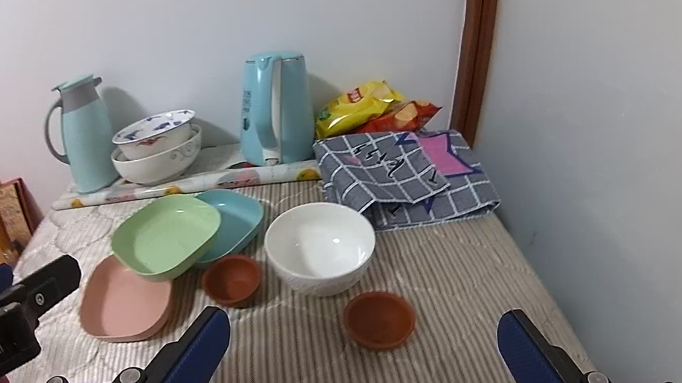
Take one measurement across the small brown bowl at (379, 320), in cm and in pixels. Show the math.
Real size ≈ 7.1 cm
Edge pixels: (344, 321), (414, 321)
Size in the image = 414 - 344 = 70 px
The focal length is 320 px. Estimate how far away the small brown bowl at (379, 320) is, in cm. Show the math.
Distance = focal length · real size / size in the image = 320 · 7.1 / 70 = 32.5 cm
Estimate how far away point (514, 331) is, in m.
0.092
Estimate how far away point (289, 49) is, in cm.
57.0
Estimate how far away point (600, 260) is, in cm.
38.5
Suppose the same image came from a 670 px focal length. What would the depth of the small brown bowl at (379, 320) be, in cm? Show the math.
Distance = focal length · real size / size in the image = 670 · 7.1 / 70 = 68.0 cm
